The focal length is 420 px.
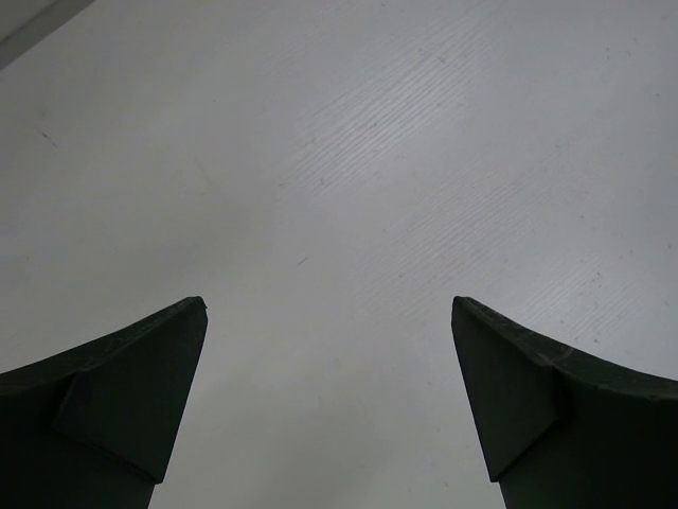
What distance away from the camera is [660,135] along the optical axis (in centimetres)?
35.3

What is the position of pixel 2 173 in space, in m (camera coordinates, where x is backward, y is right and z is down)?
(-0.329, -0.272, -0.070)

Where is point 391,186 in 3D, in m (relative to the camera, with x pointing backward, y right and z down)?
(-0.344, 0.041, -0.061)

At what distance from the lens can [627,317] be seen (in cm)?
35.5

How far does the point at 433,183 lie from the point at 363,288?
0.105 metres

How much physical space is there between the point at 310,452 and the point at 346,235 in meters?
0.182

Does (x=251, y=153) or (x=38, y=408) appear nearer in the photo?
(x=38, y=408)

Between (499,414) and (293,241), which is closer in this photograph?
(499,414)

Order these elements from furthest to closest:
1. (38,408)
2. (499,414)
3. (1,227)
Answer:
(1,227), (499,414), (38,408)

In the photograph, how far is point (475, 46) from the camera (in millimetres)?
345

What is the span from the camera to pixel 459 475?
35.0cm

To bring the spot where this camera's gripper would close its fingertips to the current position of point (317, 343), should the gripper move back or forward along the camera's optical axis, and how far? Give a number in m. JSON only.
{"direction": "forward", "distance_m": 0.194}

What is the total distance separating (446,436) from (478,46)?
330 millimetres

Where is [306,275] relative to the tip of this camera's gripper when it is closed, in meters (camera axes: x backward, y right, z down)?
(-0.192, -0.023, -0.004)

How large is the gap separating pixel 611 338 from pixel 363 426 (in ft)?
0.742

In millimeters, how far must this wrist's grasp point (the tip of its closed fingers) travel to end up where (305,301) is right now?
195

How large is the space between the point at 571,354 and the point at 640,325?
33.9 centimetres

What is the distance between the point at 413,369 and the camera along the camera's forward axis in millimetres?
347

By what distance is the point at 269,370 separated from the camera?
342 millimetres

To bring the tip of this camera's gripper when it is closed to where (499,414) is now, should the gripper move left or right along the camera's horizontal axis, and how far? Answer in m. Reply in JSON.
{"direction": "right", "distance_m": 0.046}

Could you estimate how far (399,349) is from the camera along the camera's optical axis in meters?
0.346

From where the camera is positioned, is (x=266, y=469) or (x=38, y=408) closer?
(x=38, y=408)

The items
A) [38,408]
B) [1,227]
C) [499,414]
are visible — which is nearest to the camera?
[38,408]

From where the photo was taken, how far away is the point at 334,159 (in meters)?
0.342

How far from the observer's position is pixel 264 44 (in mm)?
338

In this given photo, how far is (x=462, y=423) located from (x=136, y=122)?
0.368 m

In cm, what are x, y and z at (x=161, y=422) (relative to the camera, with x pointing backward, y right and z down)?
(-11.5, -5.1, 4.5)
